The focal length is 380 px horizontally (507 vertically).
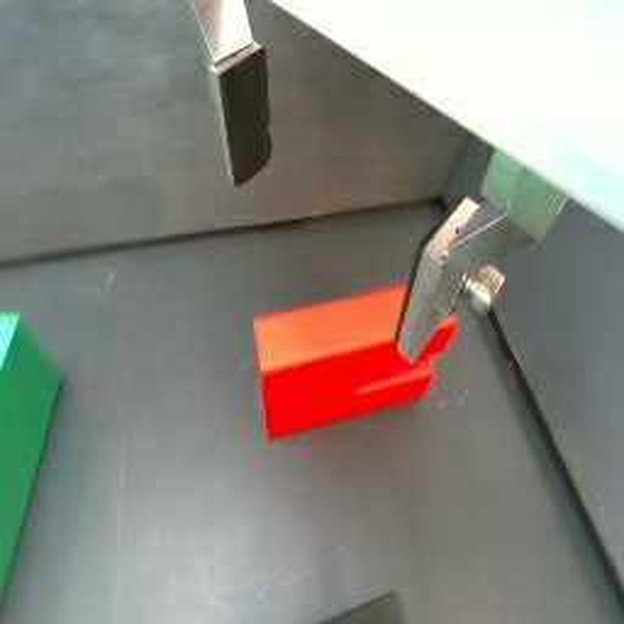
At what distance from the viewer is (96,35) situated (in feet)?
0.842

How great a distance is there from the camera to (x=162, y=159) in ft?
0.907

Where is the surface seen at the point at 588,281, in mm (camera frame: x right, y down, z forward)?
(172, -14, 229)

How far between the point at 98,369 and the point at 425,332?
0.209 m

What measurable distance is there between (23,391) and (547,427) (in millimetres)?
300

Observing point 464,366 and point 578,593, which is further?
point 464,366

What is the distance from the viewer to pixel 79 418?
0.750ft

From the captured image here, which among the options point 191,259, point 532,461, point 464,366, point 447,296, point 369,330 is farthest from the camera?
point 191,259

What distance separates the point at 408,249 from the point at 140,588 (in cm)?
24.3

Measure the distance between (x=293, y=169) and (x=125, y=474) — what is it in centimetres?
19.4

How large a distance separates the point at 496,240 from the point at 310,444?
156 millimetres

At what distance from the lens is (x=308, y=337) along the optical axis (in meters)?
0.185

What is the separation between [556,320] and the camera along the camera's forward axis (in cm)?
23.5

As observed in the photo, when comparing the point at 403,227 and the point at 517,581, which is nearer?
the point at 517,581

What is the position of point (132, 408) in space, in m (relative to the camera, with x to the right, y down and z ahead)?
(-0.106, 0.044, 0.233)

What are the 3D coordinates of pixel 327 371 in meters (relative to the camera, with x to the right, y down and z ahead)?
(0.012, 0.022, 0.191)

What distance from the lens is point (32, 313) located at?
0.857 feet

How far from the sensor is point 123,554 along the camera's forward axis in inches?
7.74

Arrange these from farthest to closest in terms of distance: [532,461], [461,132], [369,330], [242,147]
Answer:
[461,132] > [532,461] > [369,330] > [242,147]

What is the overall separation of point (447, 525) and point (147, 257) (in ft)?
0.800

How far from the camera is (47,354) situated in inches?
9.73

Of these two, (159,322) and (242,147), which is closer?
(242,147)

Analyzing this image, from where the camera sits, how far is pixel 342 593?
0.192m
